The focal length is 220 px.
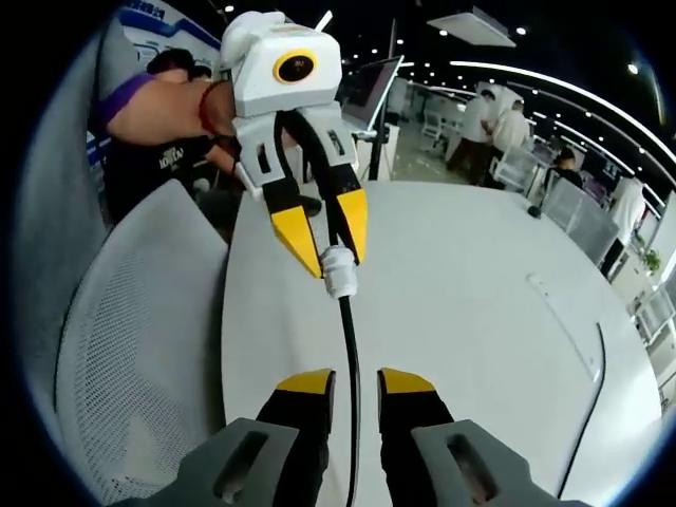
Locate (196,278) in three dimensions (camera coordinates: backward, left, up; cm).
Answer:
(-27.3, 21.8, -2.3)

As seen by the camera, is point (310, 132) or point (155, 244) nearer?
point (310, 132)

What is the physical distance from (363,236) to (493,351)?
270mm

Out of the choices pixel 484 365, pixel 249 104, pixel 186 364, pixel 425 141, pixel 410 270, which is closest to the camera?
pixel 249 104

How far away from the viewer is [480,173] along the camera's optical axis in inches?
110.26

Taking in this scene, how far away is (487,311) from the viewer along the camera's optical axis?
0.309 m

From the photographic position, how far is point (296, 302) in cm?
29.8

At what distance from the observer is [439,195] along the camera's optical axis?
616mm

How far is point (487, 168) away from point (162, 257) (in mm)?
3574

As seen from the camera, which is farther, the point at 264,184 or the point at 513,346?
the point at 513,346

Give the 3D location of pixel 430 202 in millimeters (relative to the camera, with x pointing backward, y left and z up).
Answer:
(-569, -227, 165)

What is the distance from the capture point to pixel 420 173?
297.7cm

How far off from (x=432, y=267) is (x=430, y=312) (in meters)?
0.099

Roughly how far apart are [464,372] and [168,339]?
358mm

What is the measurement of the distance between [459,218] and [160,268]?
2.059ft

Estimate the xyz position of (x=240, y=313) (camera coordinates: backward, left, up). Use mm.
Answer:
(-274, 145, -69)

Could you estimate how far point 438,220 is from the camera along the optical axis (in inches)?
19.77

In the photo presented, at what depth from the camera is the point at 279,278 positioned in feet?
1.072

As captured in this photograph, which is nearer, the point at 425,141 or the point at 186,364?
the point at 186,364

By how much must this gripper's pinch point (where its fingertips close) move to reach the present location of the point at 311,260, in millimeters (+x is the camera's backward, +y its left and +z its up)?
(-11, 26, 63)

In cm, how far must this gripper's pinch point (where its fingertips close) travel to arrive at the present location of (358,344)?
14.0

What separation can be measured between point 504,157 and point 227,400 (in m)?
3.187

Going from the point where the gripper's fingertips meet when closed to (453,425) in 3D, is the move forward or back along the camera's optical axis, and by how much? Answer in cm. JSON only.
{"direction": "back", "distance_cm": 7.3}

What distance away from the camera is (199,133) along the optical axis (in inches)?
7.02

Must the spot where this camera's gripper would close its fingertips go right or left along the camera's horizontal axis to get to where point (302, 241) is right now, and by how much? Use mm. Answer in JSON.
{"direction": "left", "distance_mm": 31}

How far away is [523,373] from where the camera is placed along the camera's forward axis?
223 millimetres

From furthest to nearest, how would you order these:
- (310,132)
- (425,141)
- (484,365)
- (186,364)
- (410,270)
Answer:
(425,141), (410,270), (484,365), (186,364), (310,132)
